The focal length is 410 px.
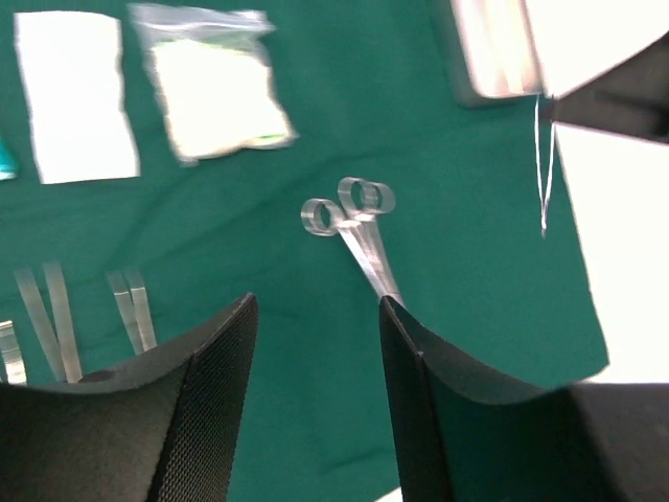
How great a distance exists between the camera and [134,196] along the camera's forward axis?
290 millimetres

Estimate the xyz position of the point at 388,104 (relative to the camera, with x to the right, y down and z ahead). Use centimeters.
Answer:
(5.1, -13.7, 37.5)

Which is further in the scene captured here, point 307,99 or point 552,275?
point 552,275

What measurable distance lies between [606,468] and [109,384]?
0.227 feet

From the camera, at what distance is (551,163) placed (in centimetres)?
45.6

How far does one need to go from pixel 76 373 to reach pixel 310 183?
21.8 cm

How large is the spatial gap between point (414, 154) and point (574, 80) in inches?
10.11

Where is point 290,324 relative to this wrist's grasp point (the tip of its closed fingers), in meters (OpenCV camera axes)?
(-0.029, 0.040, 0.181)

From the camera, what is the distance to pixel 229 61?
0.992ft

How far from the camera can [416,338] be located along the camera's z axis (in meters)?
0.101

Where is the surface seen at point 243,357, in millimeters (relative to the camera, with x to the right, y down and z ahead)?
(-28, 32, 127)

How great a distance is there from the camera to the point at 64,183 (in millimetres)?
273

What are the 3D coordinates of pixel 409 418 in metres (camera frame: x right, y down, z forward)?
(0.017, 0.037, 0.092)

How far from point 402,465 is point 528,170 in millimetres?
418

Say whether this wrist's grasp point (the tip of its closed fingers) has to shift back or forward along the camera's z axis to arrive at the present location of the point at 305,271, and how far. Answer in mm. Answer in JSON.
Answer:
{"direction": "forward", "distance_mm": 188}

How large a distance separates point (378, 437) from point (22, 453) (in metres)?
0.352

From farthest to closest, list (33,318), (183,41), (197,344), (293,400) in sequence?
(293,400) → (183,41) → (33,318) → (197,344)

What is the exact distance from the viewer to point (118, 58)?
0.288 meters

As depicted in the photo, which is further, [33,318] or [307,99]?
[307,99]

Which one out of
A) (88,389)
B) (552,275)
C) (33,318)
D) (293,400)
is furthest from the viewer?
(552,275)

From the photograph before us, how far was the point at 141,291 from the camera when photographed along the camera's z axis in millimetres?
289

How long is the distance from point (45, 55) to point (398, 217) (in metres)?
0.290

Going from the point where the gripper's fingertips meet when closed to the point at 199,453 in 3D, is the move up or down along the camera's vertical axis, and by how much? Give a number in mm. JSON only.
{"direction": "down", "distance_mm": 26}

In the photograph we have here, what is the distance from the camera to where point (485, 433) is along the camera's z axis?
5.1cm

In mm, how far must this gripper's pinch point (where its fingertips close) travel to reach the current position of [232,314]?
38

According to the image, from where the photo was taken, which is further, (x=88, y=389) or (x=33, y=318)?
(x=33, y=318)

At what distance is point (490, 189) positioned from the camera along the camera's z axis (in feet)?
1.374
